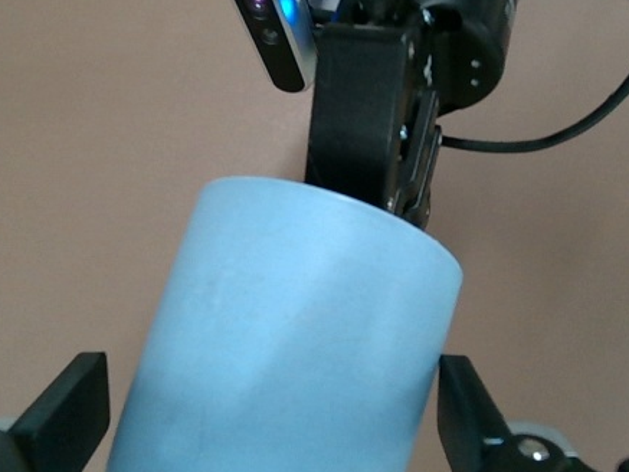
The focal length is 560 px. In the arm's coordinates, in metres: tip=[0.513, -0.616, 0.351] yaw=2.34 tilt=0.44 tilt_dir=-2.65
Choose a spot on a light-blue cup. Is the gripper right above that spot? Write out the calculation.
Light-blue cup: at (290, 360)
Going straight down, the gripper lands at: (271, 388)
Gap right in the picture ≈ 0.001 m
Gap up in the picture ≈ 0.007 m
Picture right, in the arm's axes = (cos(yaw), sin(yaw)) = (cos(2.34), sin(2.34)) = (-0.696, 0.718)
Picture up, in the arm's axes = (-sin(yaw), cos(yaw)) = (-0.718, -0.696)
Move = gap right * picture right + gap up * picture up = 0.001 * (-0.696, 0.718) + 0.007 * (-0.718, -0.696) = (-0.006, -0.004) m
New position = tip + move = (0.513, -0.616) + (-0.006, -0.004) = (0.507, -0.620) m
Length of the move = sqrt((-0.006)^2 + (-0.004)^2) = 0.007 m
Lined up (within 0.02 m)? 0.007 < 0.02, so yes
